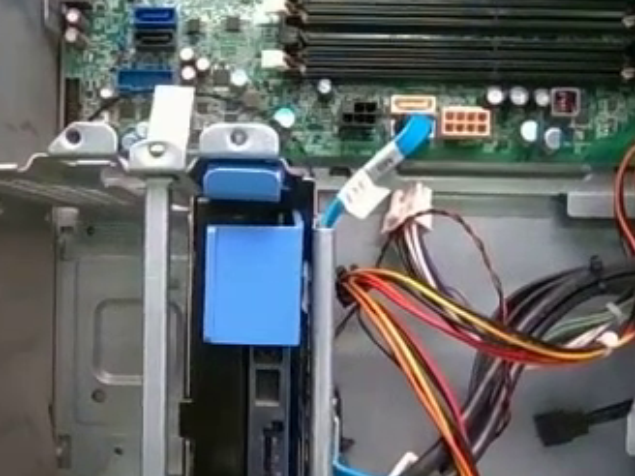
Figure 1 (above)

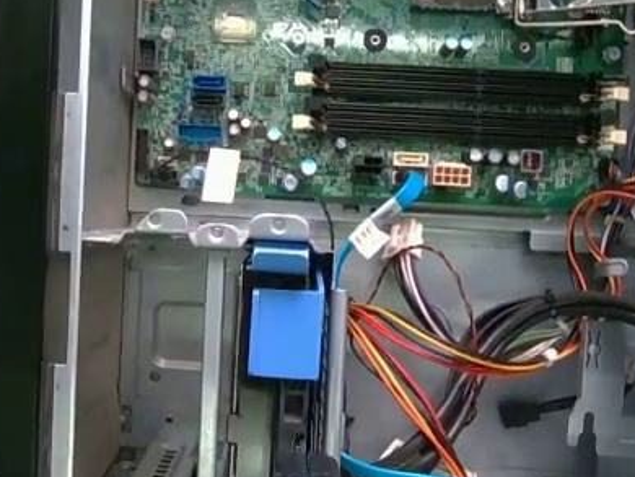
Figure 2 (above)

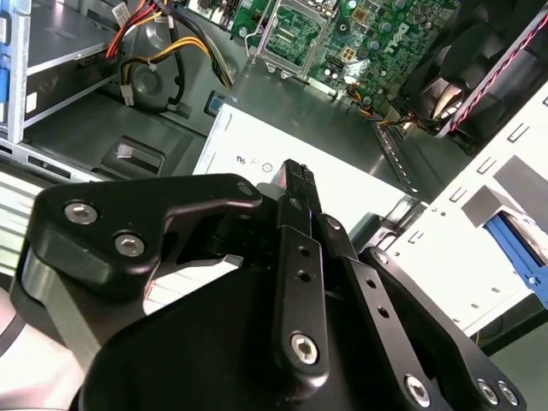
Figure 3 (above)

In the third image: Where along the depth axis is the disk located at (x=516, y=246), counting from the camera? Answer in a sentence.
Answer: Measured from the camera, the disk located at (x=516, y=246) is 32.6 cm away.
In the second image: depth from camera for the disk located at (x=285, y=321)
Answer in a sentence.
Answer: The picture puts the disk located at (x=285, y=321) at a depth of 19.0 cm.
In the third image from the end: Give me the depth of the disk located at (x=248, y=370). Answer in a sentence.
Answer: The disk located at (x=248, y=370) has a depth from the camera of 17.2 cm.
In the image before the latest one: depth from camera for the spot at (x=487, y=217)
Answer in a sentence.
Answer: From the look of it, the spot at (x=487, y=217) is 34.6 cm from the camera.
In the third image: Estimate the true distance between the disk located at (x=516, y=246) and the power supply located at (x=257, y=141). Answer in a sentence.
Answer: From the disk located at (x=516, y=246) to the power supply located at (x=257, y=141) it is 28.5 cm.
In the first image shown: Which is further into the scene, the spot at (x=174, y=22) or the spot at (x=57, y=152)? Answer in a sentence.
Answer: Checking the spot at (x=174, y=22) against the spot at (x=57, y=152), the farther from the camera turns out to be the spot at (x=174, y=22).
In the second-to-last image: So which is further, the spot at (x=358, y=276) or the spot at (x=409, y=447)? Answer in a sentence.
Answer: Between the spot at (x=358, y=276) and the spot at (x=409, y=447), the more distant from the lens is the spot at (x=358, y=276).
